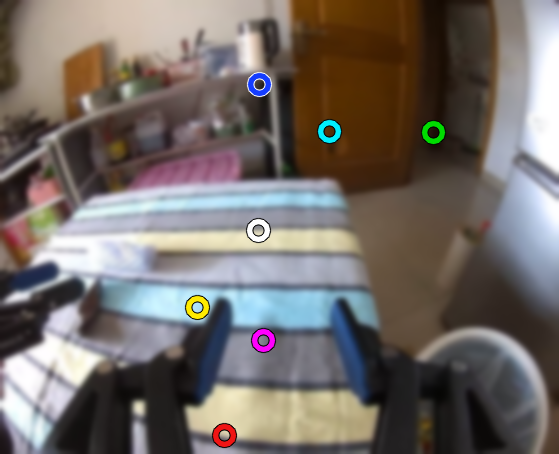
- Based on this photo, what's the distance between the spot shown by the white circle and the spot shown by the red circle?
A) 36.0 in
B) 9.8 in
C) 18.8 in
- B)
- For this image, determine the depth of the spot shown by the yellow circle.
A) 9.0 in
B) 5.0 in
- A)
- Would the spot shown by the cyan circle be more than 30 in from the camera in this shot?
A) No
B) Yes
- B)
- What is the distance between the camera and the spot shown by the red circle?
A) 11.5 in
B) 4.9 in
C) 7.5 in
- B)
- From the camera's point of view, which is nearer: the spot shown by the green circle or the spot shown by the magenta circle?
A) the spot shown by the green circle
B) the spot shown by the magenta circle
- B)
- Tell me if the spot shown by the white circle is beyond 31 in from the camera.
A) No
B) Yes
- A)
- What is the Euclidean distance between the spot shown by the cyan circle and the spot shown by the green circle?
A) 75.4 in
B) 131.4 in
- A)
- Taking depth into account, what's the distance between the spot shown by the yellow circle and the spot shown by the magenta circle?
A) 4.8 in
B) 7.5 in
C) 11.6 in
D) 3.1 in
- D)
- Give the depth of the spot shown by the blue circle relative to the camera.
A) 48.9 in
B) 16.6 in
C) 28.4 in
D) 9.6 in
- A)
